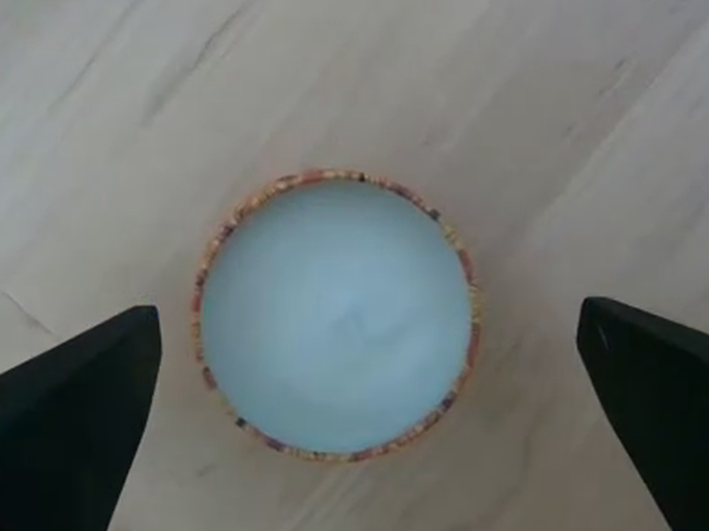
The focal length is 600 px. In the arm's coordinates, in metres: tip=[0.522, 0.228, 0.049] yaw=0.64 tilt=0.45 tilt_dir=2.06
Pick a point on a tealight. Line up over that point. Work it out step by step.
Tealight: pixel (338, 314)
Going straight down, the gripper lands at: (355, 316)
Gap right in the image: about -0.004 m
Gap up in the image: about 0.000 m
Image right, in the arm's axes = (cos(yaw), sin(yaw)) = (cos(0.64), sin(0.64)) = (0.802, 0.597)
Image up, in the arm's axes = (-sin(yaw), cos(yaw)) = (-0.597, 0.802)
Move = gap right * image right + gap up * image up = -0.004 * (0.802, 0.597) + 0.000 * (-0.597, 0.802) = (-0.003, -0.002) m
New position = tip + move = (0.522, 0.228) + (-0.003, -0.002) = (0.519, 0.226) m
Length of the move = sqrt((-0.003)^2 + (-0.002)^2) = 0.004 m
Lined up to begin with (within 0.02 m)? 0.004 < 0.02, so yes
